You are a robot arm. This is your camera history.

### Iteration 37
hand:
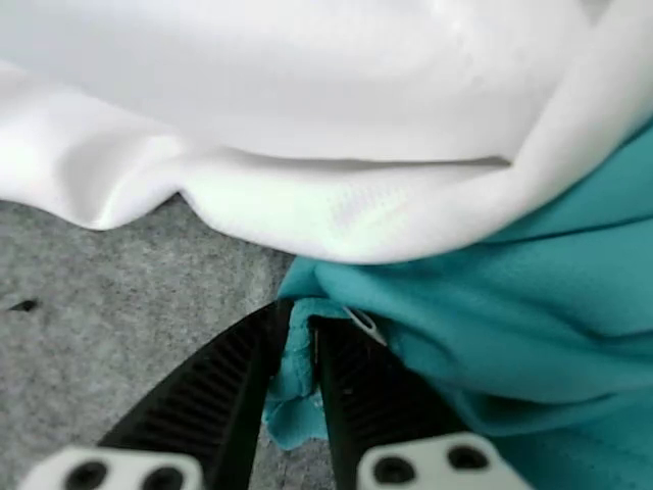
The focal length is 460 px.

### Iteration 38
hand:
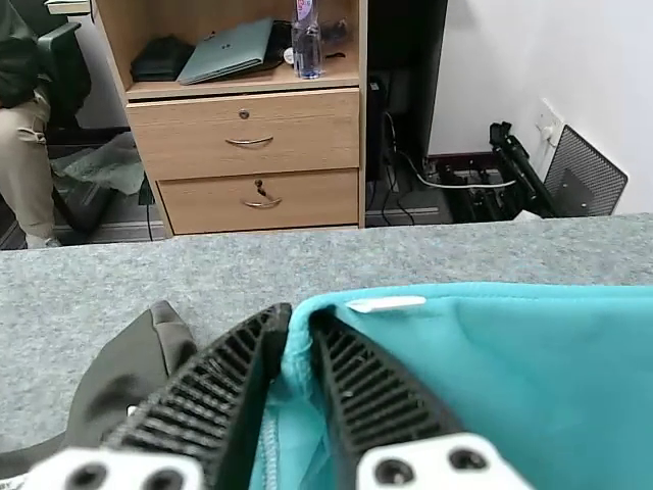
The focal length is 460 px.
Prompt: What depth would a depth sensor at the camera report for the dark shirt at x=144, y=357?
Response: About 327 millimetres

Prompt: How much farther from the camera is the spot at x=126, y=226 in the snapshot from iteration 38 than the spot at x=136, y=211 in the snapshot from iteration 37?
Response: 1363 millimetres

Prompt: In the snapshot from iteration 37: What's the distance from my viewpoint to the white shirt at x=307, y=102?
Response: About 110 millimetres

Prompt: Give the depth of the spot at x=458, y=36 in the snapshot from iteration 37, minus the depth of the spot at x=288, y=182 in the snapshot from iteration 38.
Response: -1007 millimetres

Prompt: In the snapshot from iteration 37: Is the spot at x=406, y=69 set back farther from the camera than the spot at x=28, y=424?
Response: No

